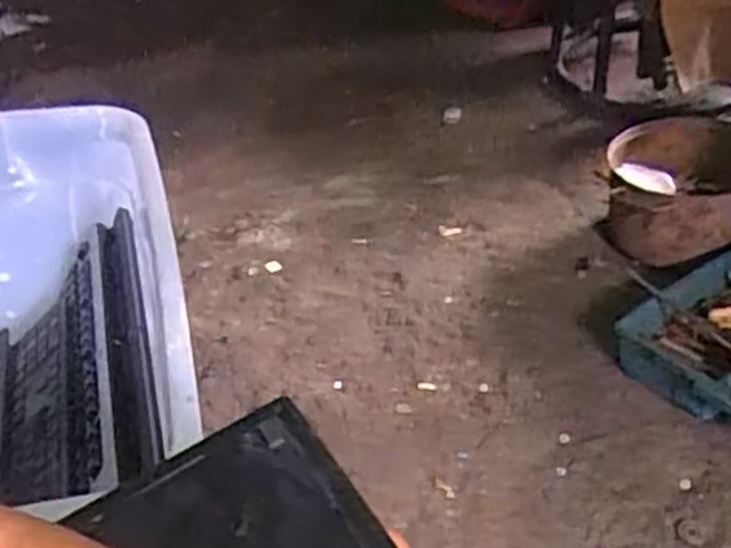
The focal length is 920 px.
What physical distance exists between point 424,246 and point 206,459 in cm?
96.0

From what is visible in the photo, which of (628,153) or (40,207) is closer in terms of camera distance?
(40,207)

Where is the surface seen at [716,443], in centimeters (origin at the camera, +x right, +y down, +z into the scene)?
(38.6, 18.8, 103.4)

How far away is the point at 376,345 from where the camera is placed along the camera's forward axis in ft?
3.85

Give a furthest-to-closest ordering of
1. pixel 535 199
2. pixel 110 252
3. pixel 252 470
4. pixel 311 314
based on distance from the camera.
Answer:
pixel 535 199
pixel 311 314
pixel 110 252
pixel 252 470

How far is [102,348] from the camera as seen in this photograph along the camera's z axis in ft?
2.68

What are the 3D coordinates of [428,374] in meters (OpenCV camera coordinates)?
(0.079, 0.126, 1.157)

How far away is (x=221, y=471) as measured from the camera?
1.391 feet

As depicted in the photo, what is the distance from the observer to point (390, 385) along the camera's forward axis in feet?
3.73

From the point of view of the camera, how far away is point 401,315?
1.20 meters

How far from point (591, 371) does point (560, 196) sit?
0.38m

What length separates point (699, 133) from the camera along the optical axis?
1.32 m

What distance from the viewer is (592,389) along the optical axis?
1124mm

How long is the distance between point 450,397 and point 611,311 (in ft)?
0.78

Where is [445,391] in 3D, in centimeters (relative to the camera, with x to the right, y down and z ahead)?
(9.9, 14.6, 114.6)

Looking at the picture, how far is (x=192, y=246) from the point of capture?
1.33m

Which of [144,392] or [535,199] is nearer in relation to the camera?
[144,392]

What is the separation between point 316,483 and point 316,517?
0.02m

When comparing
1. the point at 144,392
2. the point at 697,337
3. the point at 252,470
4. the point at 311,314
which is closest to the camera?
the point at 252,470

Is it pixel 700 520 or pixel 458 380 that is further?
pixel 458 380

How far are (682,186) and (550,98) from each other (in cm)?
29.4

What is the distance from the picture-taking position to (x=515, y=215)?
4.527ft

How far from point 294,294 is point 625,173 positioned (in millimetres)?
479
